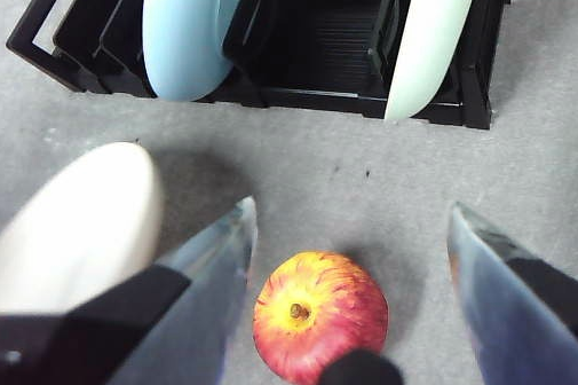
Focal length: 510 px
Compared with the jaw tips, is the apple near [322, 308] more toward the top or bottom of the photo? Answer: bottom
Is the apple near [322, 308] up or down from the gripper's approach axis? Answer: down
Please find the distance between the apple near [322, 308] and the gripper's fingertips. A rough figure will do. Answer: about 15 centimeters
